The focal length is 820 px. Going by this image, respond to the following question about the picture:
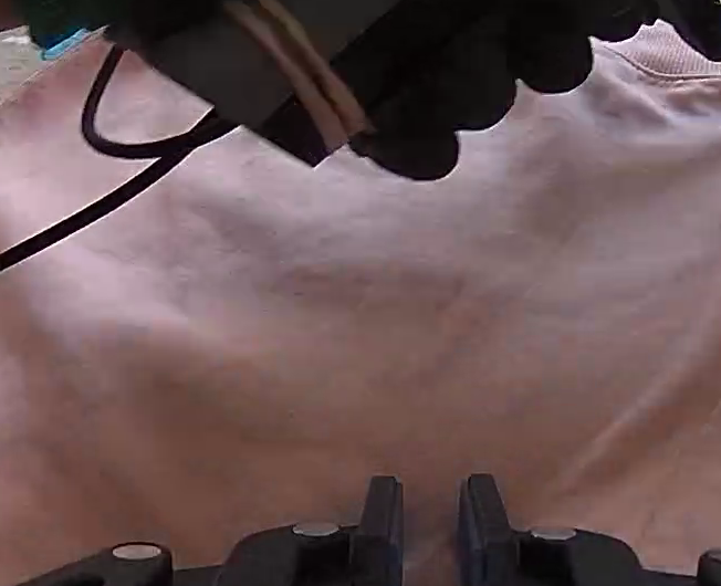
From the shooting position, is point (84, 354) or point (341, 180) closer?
point (84, 354)

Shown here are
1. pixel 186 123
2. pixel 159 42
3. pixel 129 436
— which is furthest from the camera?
pixel 186 123

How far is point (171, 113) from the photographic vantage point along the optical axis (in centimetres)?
33.9

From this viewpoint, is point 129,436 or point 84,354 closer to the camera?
point 129,436

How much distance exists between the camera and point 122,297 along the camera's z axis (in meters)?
0.235

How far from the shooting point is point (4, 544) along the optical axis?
0.168 meters

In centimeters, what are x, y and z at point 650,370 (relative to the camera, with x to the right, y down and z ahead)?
(6.4, 1.7, 17.4)

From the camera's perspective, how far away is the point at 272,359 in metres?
0.202

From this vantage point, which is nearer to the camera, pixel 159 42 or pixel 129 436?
pixel 159 42

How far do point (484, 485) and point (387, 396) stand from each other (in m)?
0.064

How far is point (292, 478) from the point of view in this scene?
0.171 m

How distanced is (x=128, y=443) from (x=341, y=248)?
8.4 cm

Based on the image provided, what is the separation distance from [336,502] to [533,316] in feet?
0.227

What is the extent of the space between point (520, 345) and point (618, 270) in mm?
38

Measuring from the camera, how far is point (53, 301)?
240mm

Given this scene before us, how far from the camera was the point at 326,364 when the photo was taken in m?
0.198

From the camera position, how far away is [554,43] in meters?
0.191

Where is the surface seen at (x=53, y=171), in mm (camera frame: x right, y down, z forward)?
(-125, -49, 316)

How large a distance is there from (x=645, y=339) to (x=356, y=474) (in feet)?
0.241

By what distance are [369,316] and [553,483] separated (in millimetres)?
71

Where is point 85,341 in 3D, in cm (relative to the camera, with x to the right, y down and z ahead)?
(-7.7, 1.3, 22.1)

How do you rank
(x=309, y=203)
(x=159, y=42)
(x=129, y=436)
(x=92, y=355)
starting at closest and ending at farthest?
(x=159, y=42) < (x=129, y=436) < (x=92, y=355) < (x=309, y=203)

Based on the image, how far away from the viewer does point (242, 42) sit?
15.1cm
